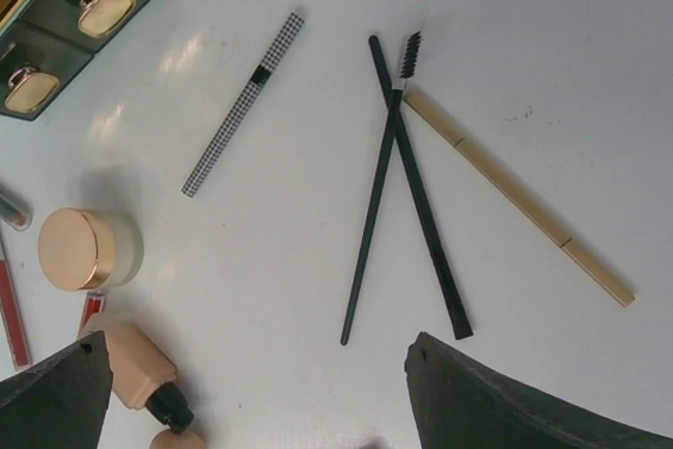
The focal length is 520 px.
Pushing it toward the image centre, which direction does the gold-lidded jar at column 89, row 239 go: left or right?
right
With a left-right mirroring error, which side of the gripper would the gold-lidded jar show up on in the camera image, left or right?
right
